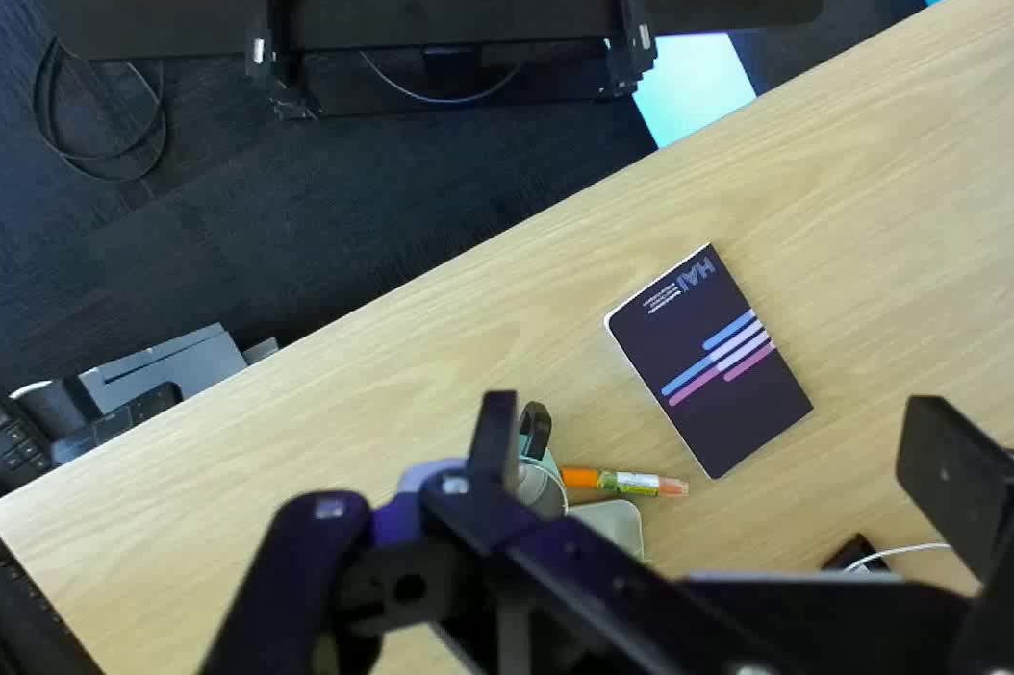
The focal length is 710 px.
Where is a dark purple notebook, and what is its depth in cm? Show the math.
Pixel: (691, 335)
Opposite edges: (656, 280), (766, 443)
Size in the image = sqrt((766 - 656)^2 + (443 - 280)^2) = 197 px
True size: about 20.7 cm
Distance = focal length * true size / size in the image = 710 * 20.7 / 197 = 74.6 cm
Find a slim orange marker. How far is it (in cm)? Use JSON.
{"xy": [631, 484], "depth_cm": 70.9}
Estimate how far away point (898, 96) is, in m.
0.702
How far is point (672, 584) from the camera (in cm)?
8.6
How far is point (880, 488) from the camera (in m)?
0.774
